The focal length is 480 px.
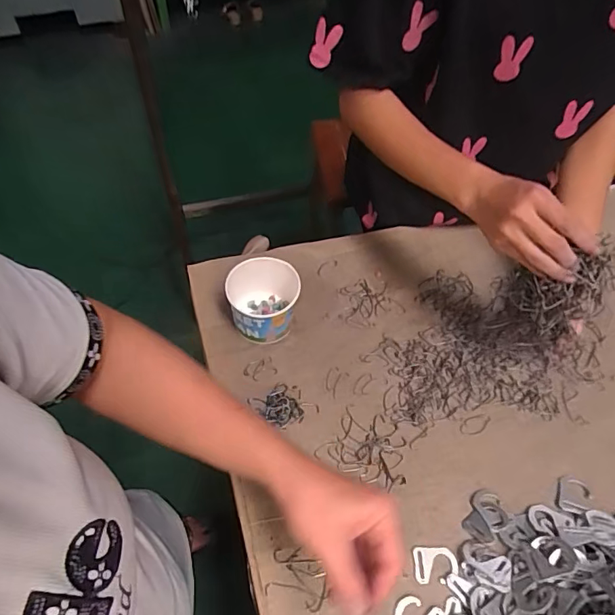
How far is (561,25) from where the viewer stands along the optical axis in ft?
1.85

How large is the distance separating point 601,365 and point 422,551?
351 millimetres

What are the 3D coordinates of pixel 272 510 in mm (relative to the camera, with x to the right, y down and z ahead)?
(-38, 219, 501)

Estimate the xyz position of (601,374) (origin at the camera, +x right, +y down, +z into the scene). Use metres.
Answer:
(0.376, 0.089, 0.631)

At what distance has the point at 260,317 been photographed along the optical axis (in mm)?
579

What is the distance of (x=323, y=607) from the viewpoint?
44.9cm

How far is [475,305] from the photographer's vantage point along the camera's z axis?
691mm

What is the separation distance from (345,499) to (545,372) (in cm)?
40.9

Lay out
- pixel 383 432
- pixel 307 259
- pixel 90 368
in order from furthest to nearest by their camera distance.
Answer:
1. pixel 307 259
2. pixel 383 432
3. pixel 90 368

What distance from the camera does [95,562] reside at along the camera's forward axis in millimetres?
254

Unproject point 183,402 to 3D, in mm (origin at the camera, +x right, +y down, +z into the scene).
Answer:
(-96, 75, 364)

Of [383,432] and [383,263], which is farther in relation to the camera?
[383,263]

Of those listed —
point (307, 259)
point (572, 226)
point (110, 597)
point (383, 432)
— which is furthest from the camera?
point (307, 259)

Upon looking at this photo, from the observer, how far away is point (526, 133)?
654mm

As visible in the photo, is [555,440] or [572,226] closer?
[572,226]

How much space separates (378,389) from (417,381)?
5.1cm

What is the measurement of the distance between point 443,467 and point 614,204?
0.59 meters

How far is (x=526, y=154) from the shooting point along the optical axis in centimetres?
68.4

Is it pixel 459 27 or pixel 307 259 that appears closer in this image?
pixel 459 27

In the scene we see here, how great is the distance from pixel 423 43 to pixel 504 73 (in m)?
0.10

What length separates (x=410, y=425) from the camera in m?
0.57

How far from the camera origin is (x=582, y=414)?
1.955ft

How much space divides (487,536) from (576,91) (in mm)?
530
